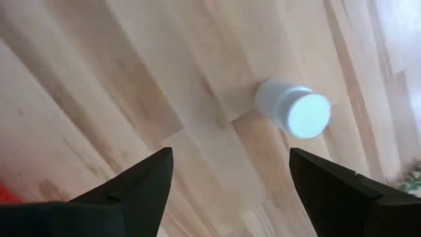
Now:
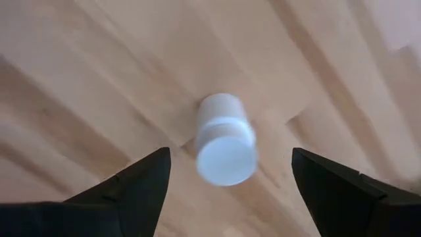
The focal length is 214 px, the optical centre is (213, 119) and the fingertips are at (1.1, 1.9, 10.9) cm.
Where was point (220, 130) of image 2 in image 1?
[304, 92]
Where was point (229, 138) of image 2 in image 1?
[317, 96]
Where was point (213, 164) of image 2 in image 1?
[302, 119]
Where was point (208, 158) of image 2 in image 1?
[298, 114]
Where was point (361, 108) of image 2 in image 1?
[368, 115]
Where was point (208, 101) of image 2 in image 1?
[269, 81]
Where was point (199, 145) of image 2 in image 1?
[284, 105]
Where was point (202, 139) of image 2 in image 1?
[288, 100]
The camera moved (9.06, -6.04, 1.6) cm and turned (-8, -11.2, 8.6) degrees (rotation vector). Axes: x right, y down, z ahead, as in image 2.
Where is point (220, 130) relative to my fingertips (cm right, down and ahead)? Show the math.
Match in image 1: (304, 92)
Lens distortion: small
Corrected for the turn = (304, 92) rotated by (8, 11.2, -8.6) degrees = (354, 37)
Shift in x = 354 - 220 = 134 px
Pixels from centre = 354 - 213 = 141 px
Depth = (focal length × move right - pixels from centre × move ahead) / shift = (214 × 9.06 - 141 × 1.6) / 134 = (1938.84 - 225.6) / 134 = 1713.24 / 134 = 12.8 cm
Right of the camera = (x - centre x) × depth / focal length = (220 - 213) × 12.8 / 214 = 0.4 cm
Down from the camera = (y - centre y) × depth / focal length = (130 - 119) × 12.8 / 214 = 0.7 cm
From the fingertips = (right, down, depth) - fingertips = (0.4, 0.7, 12.8) - (1.1, 1.9, 10.9) = (-0.7, -1.2, 1.9) cm
If I closed now, would that point be between the fingertips? no
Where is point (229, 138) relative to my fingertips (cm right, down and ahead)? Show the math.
Match in image 1: (317, 96)
Lens distortion: small
Corrected for the turn = (317, 96) rotated by (8, 11.2, -8.6) degrees = (371, 39)
Shift in x = 371 - 229 = 142 px
Pixels from centre = 371 - 213 = 158 px
Depth = (focal length × move right - pixels from centre × move ahead) / shift = (214 × 9.06 - 158 × 1.6) / 142 = (1938.84 - 252.8) / 142 = 1686.04 / 142 = 11.9 cm
Right of the camera = (x - centre x) × depth / focal length = (229 - 213) × 11.9 / 214 = 0.9 cm
Down from the camera = (y - centre y) × depth / focal length = (138 - 119) × 11.9 / 214 = 1.1 cm
From the fingertips = (right, down, depth) - fingertips = (0.9, 1.1, 11.9) - (1.1, 1.9, 10.9) = (-0.2, -0.8, 1.0) cm
If I closed now, would that point be between the fingertips? maybe
